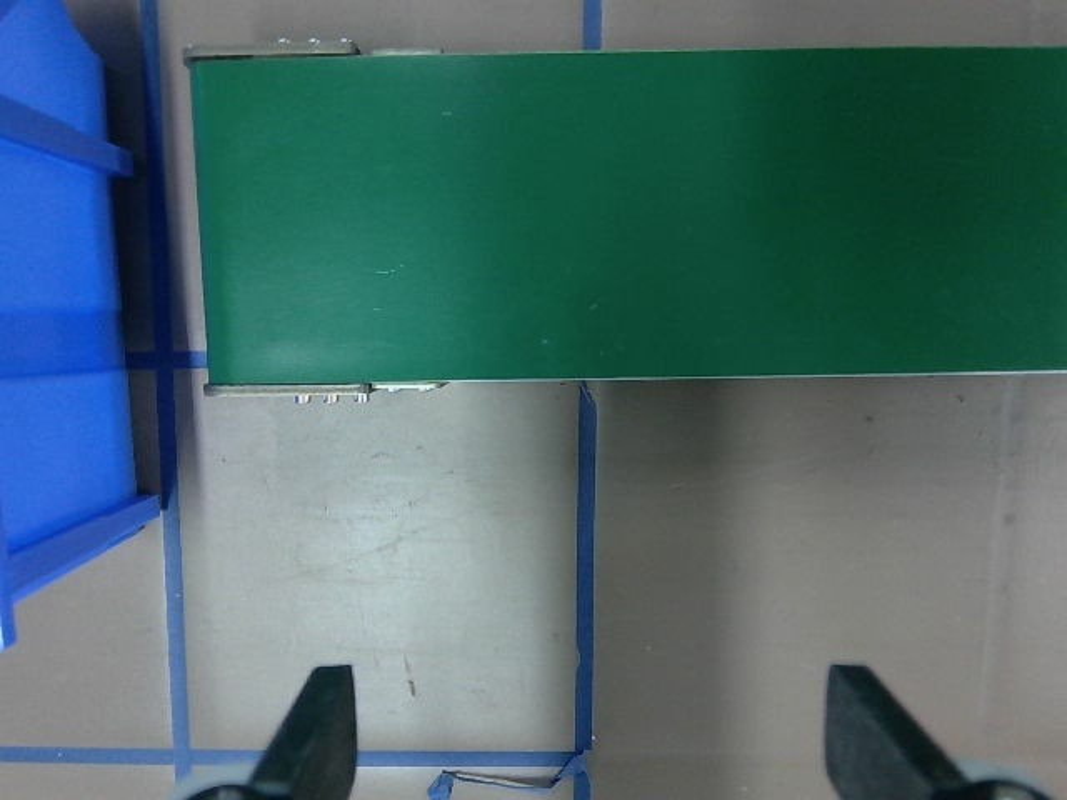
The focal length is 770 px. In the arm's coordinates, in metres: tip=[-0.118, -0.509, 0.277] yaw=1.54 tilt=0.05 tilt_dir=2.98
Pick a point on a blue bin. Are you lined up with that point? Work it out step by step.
Blue bin: at (72, 504)
Spot straight below the gripper: (560, 473)
Offset right in the image ~ -0.240 m
Offset up in the image ~ 0.000 m
Image right, in the arm's axes = (cos(yaw), sin(yaw)) = (cos(1.54), sin(1.54)) = (0.031, 1.000)
Image up, in the arm's axes = (-sin(yaw), cos(yaw)) = (-1.000, 0.031)
Move = offset right * image right + offset up * image up = -0.240 * (0.031, 1.000) + 0.000 * (-1.000, 0.031) = (-0.007, -0.240) m
Target = tip + move = (-0.118, -0.509) + (-0.007, -0.240) = (-0.125, -0.749) m
Length of the move = sqrt((-0.007)**2 + (-0.240)**2) = 0.240 m
Lined up (within 0.02 m)? 0.240 >= 0.02, so no
